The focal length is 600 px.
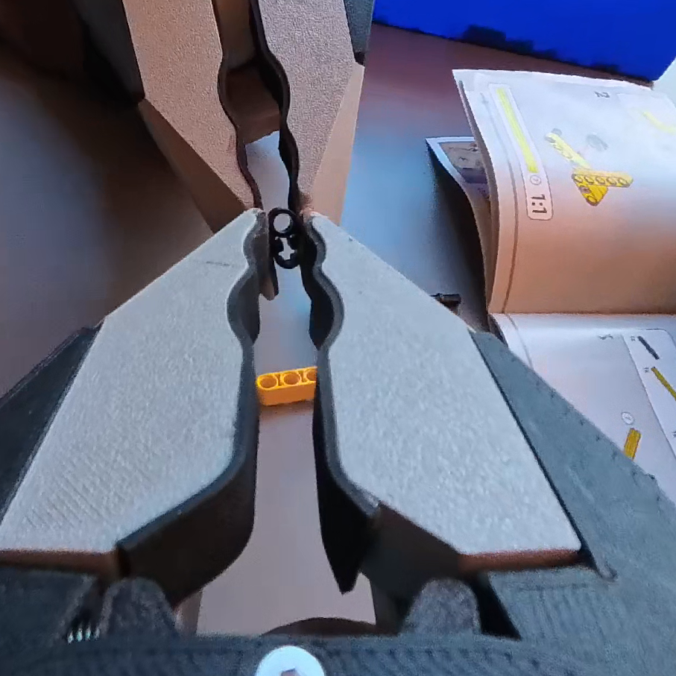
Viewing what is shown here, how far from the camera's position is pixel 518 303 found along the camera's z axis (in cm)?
24.1

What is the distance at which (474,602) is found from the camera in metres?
0.066

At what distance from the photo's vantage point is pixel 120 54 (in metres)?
0.153

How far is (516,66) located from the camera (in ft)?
1.195

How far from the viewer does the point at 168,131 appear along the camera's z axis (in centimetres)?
15.2

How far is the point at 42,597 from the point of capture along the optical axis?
6.1 cm

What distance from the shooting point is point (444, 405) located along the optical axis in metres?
0.085
